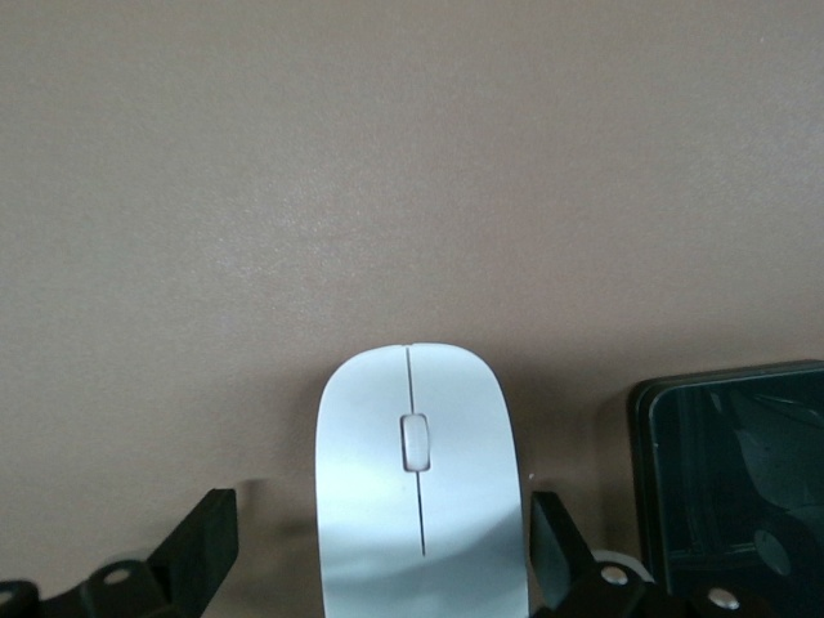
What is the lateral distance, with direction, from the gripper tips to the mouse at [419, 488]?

right: 1.1 cm

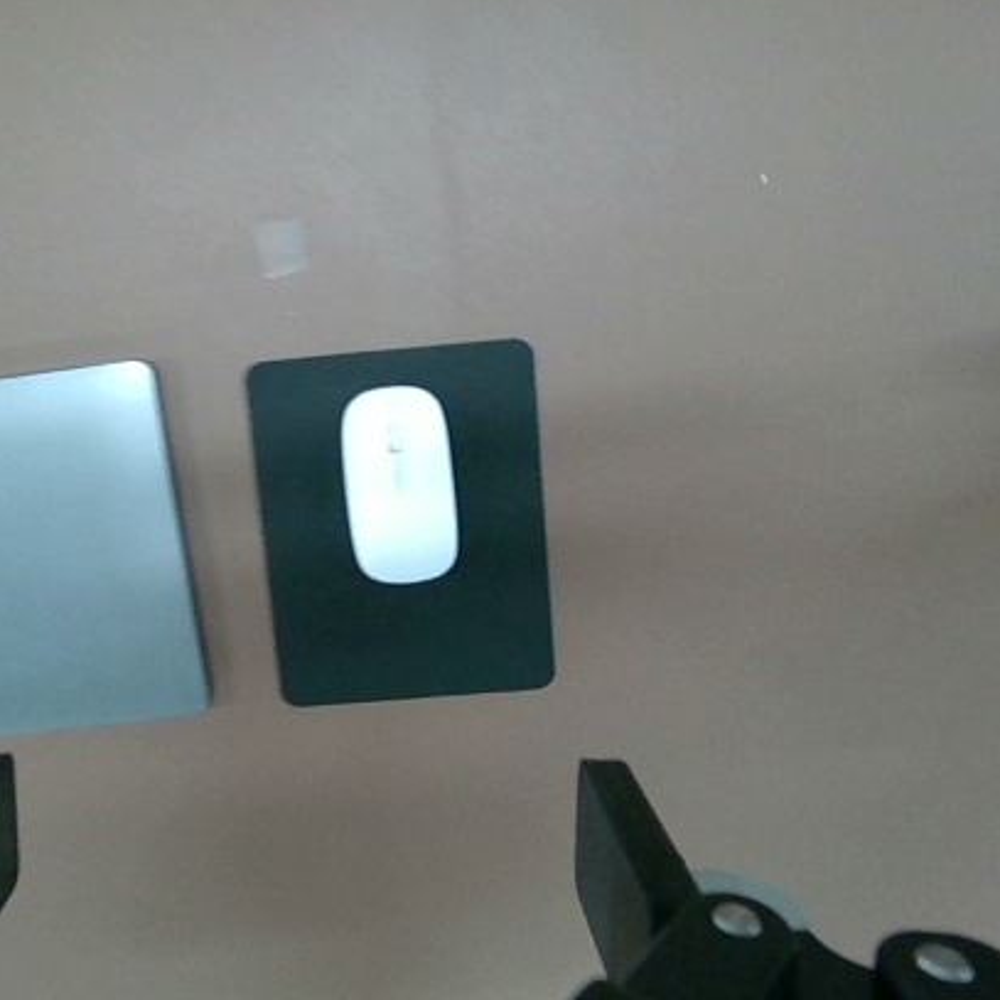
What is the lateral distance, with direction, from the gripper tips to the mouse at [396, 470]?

right: 3.1 cm

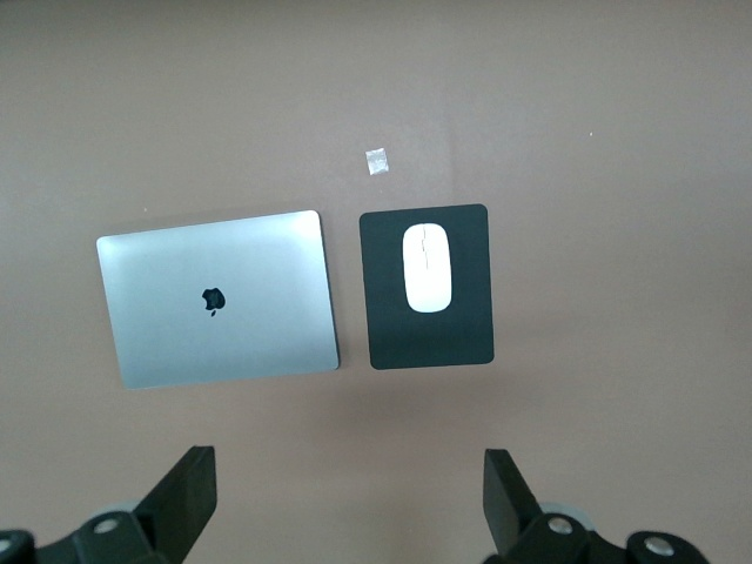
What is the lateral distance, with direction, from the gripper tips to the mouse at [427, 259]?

right: 7.0 cm

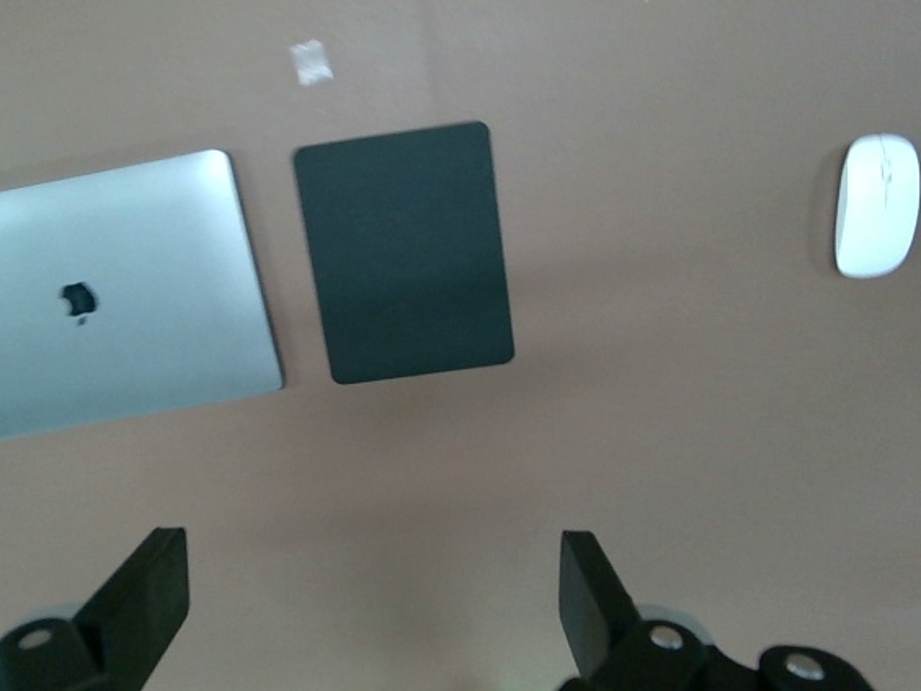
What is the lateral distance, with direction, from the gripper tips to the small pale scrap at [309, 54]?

left: 7.4 cm

